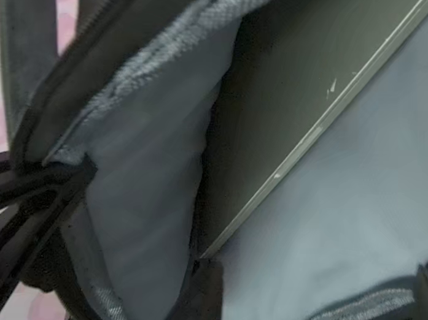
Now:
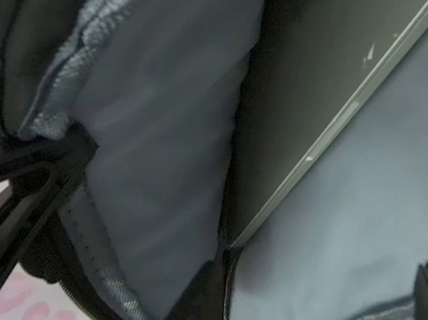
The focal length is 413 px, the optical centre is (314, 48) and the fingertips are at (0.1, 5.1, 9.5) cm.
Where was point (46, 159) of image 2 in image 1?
[55, 182]
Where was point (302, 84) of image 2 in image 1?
[274, 115]
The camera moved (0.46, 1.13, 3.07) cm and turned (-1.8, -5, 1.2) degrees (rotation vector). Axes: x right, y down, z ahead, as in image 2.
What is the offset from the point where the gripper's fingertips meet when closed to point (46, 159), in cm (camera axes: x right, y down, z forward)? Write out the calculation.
In image 1: (55, 182)
Lens distortion: small
Corrected for the turn = (55, 182) rotated by (1.8, 5, -1.2) degrees = (107, 166)
Disparity in x = 107 - 46 = 61 px
Pixels from centre = 107 - 314 = -207 px
Depth = (focal length * move right - pixels from centre * move ahead) / disparity = (413 * 0.46 - (-207) * 3.07) / 61 = (189.98 - (-635.49)) / 61 = 825.47 / 61 = 13.5 cm
Right of the camera ~ -8.8 cm
Down from the camera ~ 3.4 cm
Offset = (right, down, depth) - fingertips = (-8.8, 3.4, 13.5) - (0.1, 5.1, 9.5) = (-8.9, -1.7, 4.0) cm
Is that point where the fingertips would close? no
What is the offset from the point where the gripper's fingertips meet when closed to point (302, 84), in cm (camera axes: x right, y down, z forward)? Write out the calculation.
In image 1: (274, 115)
Lens distortion: small, but non-square pixels can throw off triangulation
Depth by eye ~ 22.3 cm
Right of the camera ~ -0.7 cm
Down from the camera ~ 1.8 cm
Offset = (right, down, depth) - fingertips = (-0.7, 1.8, 22.3) - (0.1, 5.1, 9.5) = (-0.8, -3.3, 12.8) cm
Is that point where the fingertips would close? no
